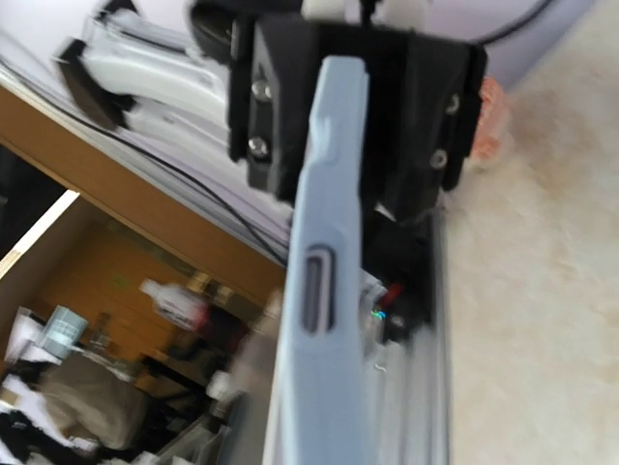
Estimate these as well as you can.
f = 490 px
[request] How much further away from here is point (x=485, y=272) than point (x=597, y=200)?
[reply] 8.0cm
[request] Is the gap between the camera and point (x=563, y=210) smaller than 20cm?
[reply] No
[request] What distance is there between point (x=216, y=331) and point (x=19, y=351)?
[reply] 279.7cm
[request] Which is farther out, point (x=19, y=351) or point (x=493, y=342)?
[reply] Point (x=19, y=351)
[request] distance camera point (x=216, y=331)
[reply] 97.2cm
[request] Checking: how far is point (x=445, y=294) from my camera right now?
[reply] 44.5cm
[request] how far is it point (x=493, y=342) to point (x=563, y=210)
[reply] 11.7cm
